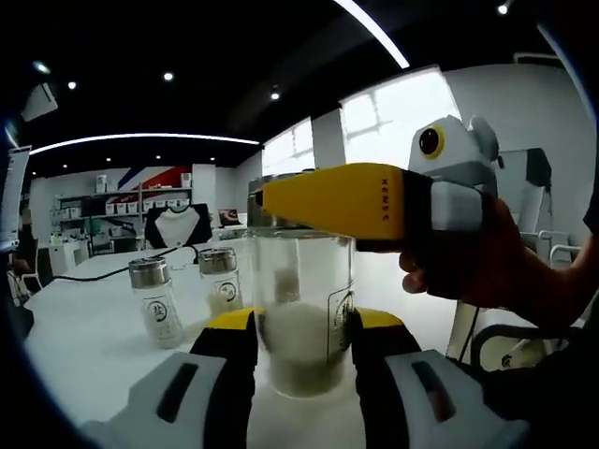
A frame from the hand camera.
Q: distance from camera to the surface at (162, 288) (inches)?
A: 5.5 in
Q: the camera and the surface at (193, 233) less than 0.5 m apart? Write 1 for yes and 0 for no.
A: 0
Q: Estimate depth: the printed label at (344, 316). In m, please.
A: 0.085 m
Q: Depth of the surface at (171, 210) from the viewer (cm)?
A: 106.1 cm
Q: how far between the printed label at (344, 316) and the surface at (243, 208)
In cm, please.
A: 524.2 cm
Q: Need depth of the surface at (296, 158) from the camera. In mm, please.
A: 3552 mm
